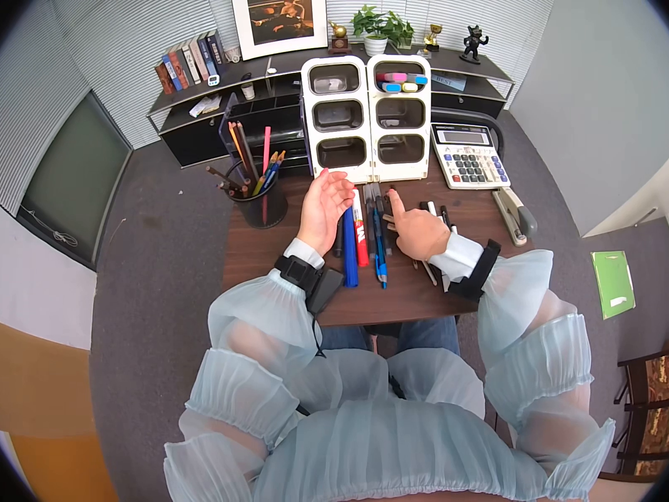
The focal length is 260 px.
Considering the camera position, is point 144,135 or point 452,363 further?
point 144,135

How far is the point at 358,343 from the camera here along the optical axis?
613 millimetres

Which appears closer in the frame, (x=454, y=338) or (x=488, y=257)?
(x=488, y=257)

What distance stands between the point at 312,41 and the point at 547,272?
1475mm

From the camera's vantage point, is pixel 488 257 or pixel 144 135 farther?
pixel 144 135

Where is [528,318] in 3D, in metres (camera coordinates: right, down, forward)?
(0.219, 0.078, 0.224)

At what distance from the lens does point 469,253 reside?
28.6 centimetres

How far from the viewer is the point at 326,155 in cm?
45.5

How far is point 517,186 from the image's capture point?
4.321 ft

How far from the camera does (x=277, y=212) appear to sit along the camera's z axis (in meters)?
0.44

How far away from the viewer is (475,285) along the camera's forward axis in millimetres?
289

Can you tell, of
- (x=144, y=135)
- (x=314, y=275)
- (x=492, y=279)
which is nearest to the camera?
(x=492, y=279)

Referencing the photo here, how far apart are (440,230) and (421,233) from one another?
2.7 centimetres

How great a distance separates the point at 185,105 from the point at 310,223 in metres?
1.44

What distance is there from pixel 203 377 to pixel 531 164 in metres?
2.05

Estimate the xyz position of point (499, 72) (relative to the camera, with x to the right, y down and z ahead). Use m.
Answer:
(0.973, -1.056, 1.008)

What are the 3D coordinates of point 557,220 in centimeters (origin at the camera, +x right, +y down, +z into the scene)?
(139.1, -18.7, 114.4)

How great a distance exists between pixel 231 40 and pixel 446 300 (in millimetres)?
1632

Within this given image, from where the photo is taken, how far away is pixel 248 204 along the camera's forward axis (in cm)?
40.9

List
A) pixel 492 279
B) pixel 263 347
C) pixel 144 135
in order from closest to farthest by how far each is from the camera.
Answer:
pixel 492 279 < pixel 263 347 < pixel 144 135

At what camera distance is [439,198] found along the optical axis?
0.45m

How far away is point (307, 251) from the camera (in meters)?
0.35

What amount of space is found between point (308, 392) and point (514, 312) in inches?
17.16
